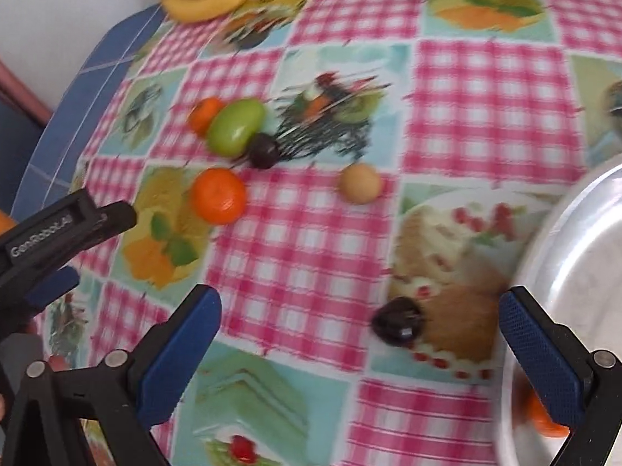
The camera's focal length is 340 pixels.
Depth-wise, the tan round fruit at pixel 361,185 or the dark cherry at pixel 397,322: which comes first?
dark cherry

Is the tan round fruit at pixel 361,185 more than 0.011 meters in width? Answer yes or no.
Yes.

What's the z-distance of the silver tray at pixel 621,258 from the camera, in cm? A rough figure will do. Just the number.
15

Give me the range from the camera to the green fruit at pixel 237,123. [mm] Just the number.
233

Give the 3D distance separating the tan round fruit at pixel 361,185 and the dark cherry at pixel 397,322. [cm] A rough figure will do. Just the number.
8

